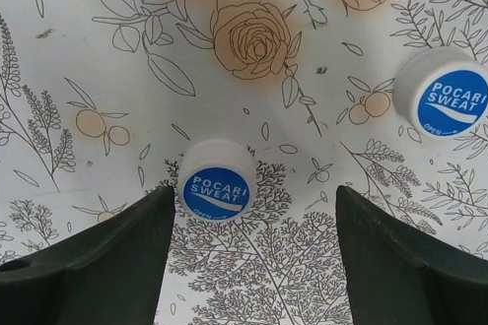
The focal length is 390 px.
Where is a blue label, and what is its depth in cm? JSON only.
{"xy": [455, 100], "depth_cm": 12.9}
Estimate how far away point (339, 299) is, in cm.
20.1
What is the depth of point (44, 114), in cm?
14.0
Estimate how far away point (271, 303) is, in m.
0.20
